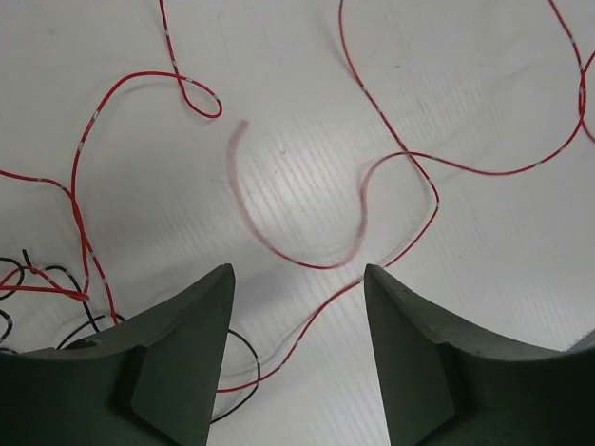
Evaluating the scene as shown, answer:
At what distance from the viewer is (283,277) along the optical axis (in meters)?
0.204

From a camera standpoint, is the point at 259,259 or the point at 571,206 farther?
the point at 571,206

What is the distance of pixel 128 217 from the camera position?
183 millimetres

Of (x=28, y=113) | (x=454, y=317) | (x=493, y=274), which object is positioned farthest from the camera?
(x=493, y=274)

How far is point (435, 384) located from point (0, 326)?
0.192 meters

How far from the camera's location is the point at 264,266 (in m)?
0.201

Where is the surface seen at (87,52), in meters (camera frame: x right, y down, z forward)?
(-0.099, -0.080, 0.177)

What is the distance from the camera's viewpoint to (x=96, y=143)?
0.178 metres

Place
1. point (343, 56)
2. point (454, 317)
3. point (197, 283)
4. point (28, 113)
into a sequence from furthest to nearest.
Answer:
point (343, 56)
point (28, 113)
point (197, 283)
point (454, 317)

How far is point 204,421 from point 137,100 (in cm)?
14.9

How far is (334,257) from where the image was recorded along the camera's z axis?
211mm

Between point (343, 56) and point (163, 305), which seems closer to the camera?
point (163, 305)

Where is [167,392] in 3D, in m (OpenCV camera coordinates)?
(-0.028, 0.037, 0.080)

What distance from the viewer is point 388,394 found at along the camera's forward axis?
0.111m

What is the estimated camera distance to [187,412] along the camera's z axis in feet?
0.305

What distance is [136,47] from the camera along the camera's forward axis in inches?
7.16

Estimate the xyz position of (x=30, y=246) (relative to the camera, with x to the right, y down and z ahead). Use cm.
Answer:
(-12.4, 1.1, 17.2)

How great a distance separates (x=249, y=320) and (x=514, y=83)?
0.223 m

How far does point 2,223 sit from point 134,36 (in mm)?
107

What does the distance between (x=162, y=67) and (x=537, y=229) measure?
251 mm

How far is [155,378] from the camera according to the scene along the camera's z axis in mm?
73

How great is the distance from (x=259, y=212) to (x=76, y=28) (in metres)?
0.122

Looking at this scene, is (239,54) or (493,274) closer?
(239,54)
